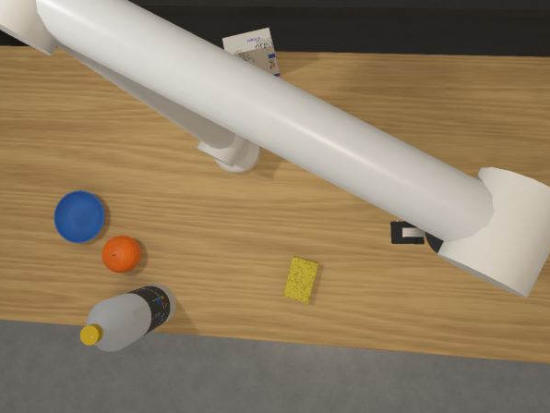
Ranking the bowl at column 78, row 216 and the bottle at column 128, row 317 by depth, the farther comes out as the bowl.
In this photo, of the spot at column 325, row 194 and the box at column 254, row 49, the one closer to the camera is the box at column 254, row 49.
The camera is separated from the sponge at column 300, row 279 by 101.1 centimetres.
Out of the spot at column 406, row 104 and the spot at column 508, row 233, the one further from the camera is the spot at column 406, row 104.
